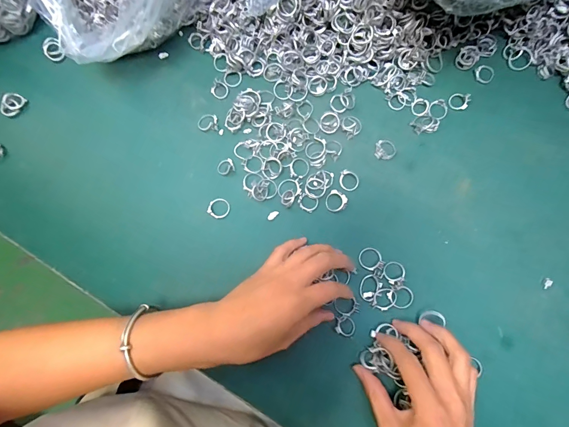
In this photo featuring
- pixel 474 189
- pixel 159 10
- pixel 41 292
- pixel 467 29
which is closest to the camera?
pixel 159 10

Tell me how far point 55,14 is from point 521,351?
549 mm

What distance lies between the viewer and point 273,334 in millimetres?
271

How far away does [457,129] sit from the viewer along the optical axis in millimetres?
366

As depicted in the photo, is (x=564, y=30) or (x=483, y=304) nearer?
(x=483, y=304)

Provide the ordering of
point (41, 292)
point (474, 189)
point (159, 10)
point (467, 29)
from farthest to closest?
point (41, 292)
point (467, 29)
point (474, 189)
point (159, 10)

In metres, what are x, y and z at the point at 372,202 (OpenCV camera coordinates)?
(0.091, -0.011, 0.355)

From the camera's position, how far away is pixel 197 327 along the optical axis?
27.3 centimetres

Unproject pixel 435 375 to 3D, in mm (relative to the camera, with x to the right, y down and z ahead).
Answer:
(120, 128, 271)

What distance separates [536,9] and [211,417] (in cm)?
53.4

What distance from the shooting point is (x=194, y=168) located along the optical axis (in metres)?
0.37

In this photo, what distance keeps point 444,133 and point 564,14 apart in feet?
0.57

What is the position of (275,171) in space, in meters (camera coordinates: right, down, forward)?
(-0.009, -0.045, 0.363)

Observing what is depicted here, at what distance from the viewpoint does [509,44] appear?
0.38 m

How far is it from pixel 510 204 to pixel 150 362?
36.3cm

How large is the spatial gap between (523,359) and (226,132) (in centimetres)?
36.7

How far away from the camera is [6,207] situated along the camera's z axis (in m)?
0.37

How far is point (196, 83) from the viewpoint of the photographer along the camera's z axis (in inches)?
15.63

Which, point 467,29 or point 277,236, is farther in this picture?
point 467,29

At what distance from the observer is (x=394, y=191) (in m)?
0.36

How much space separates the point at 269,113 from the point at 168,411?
0.30m

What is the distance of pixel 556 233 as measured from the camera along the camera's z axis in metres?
0.33
